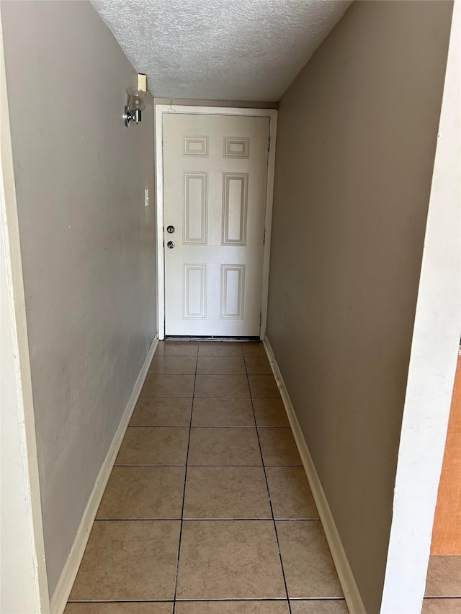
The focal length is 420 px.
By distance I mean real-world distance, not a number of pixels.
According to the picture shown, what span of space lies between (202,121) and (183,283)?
54.5 inches

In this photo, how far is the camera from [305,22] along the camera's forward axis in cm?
181

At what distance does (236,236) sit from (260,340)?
3.27ft

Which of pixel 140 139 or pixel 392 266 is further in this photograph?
pixel 140 139

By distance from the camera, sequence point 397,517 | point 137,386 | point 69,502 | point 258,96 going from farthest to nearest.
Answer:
point 258,96 > point 137,386 > point 69,502 > point 397,517

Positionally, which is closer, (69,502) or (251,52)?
(69,502)

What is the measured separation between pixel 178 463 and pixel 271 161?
8.43ft

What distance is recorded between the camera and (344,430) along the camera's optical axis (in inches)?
61.7

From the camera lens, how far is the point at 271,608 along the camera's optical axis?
138 cm

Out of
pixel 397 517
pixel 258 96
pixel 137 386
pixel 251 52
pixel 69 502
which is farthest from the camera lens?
pixel 258 96

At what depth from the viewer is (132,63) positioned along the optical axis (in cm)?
249

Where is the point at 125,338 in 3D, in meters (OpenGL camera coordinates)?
(-0.61, -0.19, -2.45)

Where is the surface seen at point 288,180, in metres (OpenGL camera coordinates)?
(0.40, 0.88, -2.90)

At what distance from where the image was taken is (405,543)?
3.85 feet

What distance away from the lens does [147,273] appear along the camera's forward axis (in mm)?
3213

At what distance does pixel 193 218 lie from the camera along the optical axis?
3.66 meters

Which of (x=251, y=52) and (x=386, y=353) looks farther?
(x=251, y=52)

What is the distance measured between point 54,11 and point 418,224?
1262 millimetres

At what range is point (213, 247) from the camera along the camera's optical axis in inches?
147

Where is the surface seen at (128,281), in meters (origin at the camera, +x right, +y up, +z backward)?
(-0.61, 0.16, -2.51)

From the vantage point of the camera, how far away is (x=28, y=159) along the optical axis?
3.66ft

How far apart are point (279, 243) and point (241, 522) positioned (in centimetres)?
205

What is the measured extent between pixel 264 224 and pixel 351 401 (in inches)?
96.3
